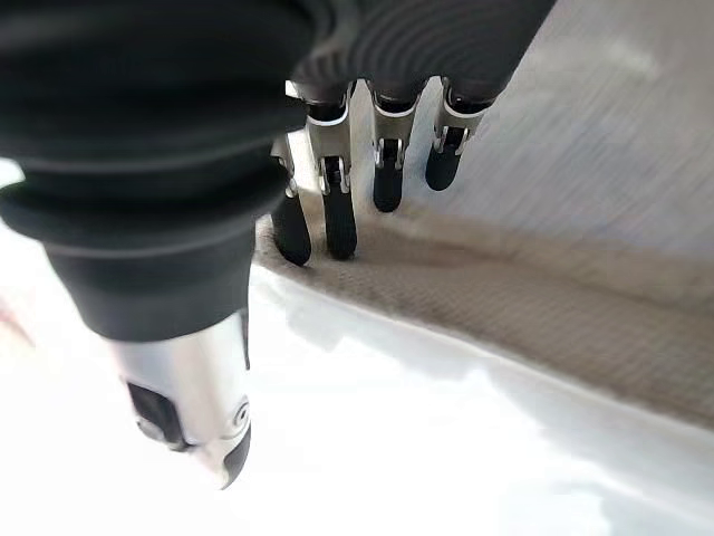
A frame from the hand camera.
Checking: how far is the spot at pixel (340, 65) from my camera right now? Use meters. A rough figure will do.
It's about 0.07 meters away.
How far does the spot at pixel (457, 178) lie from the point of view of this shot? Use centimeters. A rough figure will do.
Maybe 15 centimeters.
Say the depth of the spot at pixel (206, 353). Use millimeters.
The spot at pixel (206, 353) sits about 68 millimeters away.
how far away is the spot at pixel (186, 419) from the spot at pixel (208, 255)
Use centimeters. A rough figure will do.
That's roughly 3 centimeters.
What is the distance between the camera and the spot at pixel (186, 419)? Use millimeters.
The depth is 67 millimeters.
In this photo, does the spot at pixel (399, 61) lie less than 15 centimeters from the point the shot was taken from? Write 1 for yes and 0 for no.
1
